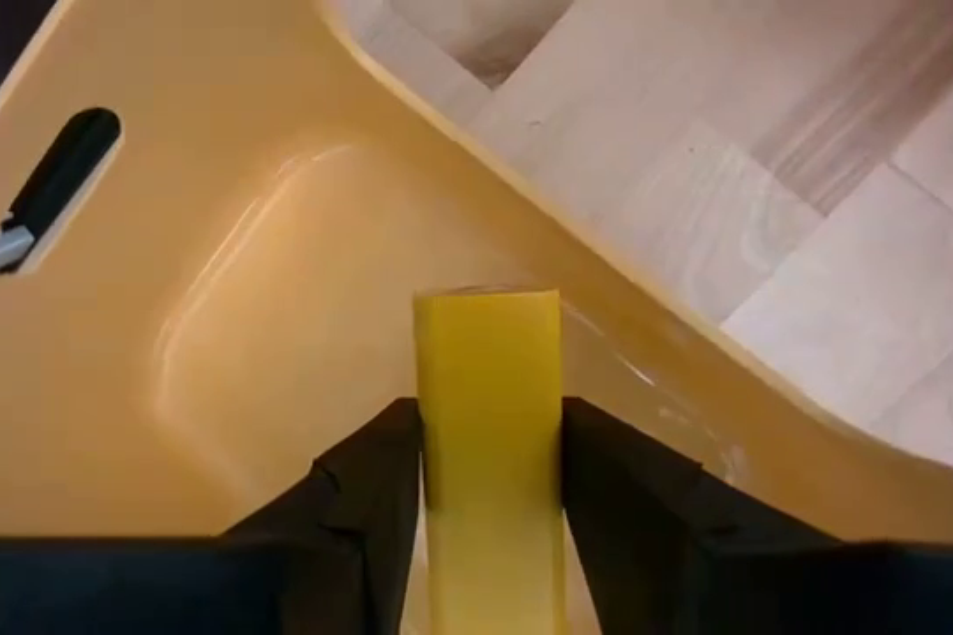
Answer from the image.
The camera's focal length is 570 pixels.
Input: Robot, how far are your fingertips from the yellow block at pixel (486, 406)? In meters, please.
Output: 0.017 m
